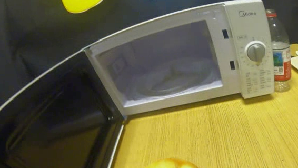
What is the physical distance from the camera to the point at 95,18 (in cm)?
71.2

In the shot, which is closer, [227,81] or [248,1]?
[248,1]

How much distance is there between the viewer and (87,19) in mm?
720

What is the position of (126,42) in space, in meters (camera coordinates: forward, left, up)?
(0.325, 0.045, 0.093)

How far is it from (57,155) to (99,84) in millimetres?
214

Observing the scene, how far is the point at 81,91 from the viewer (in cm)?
32.6

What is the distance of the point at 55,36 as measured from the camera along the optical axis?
30.54 inches

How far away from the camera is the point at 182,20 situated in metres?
0.290

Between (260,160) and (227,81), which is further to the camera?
(227,81)

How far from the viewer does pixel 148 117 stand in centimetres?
42.9

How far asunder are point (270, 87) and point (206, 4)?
455 mm

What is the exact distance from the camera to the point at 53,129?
0.222m

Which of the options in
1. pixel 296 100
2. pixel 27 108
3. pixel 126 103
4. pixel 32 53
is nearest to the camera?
pixel 27 108

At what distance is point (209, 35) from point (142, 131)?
0.282 m

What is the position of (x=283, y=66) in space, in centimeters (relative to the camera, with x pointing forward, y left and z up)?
(29.4, -28.7, 5.9)

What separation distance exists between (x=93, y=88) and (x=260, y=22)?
36.5 centimetres

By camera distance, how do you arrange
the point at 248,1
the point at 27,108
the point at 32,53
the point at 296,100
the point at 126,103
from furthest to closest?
1. the point at 32,53
2. the point at 126,103
3. the point at 296,100
4. the point at 248,1
5. the point at 27,108

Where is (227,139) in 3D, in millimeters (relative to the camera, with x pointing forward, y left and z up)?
(263, -136, -108)

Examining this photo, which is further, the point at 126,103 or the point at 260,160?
the point at 126,103

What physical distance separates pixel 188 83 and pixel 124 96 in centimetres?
16.9

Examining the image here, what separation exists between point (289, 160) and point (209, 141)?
0.148 meters

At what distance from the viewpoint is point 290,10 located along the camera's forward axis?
45.4cm

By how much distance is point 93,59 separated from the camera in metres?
0.362
